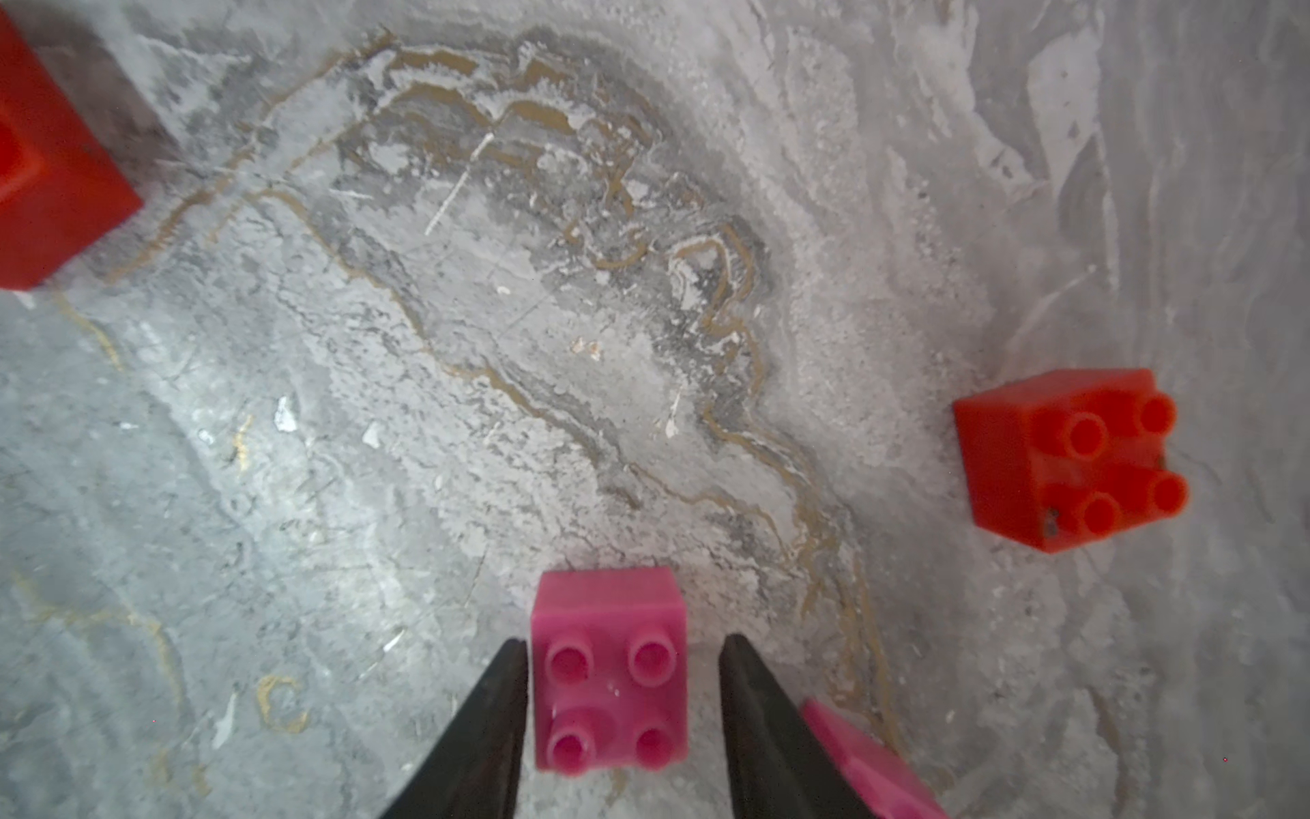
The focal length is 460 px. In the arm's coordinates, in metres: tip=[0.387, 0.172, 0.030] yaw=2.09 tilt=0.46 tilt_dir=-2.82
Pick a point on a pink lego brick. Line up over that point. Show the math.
Pink lego brick: pixel (607, 618)
Spot straight below the gripper: (632, 665)
Offset right in the picture: about -0.005 m
Offset up in the picture: about 0.011 m
Picture right, in the arm's axes = (cos(yaw), sin(yaw)) = (cos(2.09), sin(2.09)) = (-0.496, 0.868)
Picture up, in the arm's axes = (-sin(yaw), cos(yaw)) = (-0.868, -0.496)
Move = offset right * picture right + offset up * picture up = -0.005 * (-0.496, 0.868) + 0.011 * (-0.868, -0.496) = (-0.007, -0.010) m
Target = tip + move = (0.387, 0.172) + (-0.007, -0.010) = (0.380, 0.162) m
Distance to move = sqrt((-0.007)^2 + (-0.010)^2) = 0.012 m
Lined up before moving (within 0.02 m)? 0.012 < 0.02, so yes
